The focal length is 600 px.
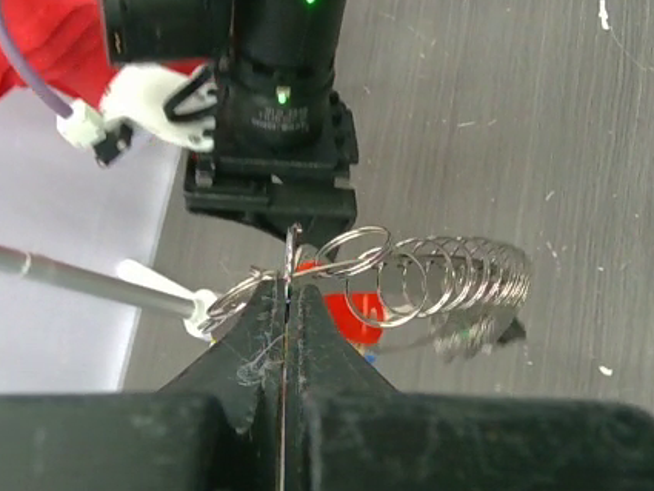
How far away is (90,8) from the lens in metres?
0.496

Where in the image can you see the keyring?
[353,248]

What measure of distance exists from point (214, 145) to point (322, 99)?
0.211 feet

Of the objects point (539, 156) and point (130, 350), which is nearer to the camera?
point (539, 156)

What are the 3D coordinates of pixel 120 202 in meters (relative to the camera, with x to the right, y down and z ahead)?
(-0.285, -0.060, 0.815)

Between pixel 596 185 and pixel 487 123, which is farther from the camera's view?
pixel 487 123

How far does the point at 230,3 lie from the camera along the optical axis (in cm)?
26.3

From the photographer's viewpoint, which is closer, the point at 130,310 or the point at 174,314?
the point at 174,314

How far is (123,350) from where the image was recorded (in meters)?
0.819

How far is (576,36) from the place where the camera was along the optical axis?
549mm

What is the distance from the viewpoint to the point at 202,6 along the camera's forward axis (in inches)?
10.11

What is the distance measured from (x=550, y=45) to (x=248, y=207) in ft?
1.218

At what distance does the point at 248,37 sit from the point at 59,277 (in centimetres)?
36.6

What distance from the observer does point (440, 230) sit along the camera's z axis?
1.918 ft

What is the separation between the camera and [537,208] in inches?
21.04

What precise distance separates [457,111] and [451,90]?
26 millimetres

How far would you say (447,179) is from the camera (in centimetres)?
59.4

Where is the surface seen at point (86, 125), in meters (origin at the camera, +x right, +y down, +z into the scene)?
(-0.130, -0.065, 0.317)
